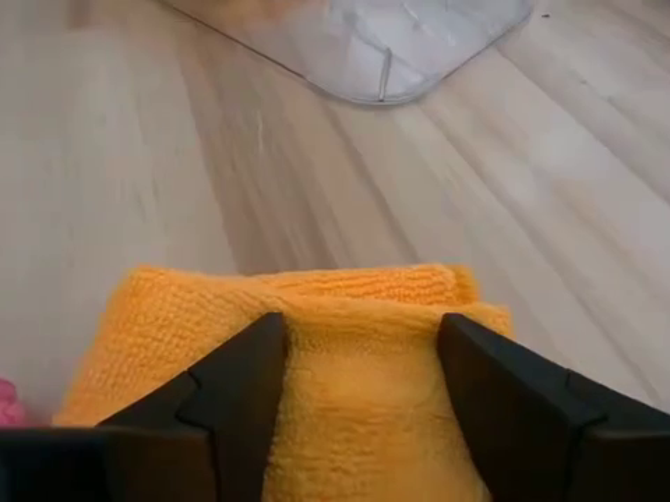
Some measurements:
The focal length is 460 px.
**Question:** Q: Based on the wrist camera image, which vertical direction must the end effector shift to point directly at the small folded orange towel at [358, 417]?
**Answer:** down

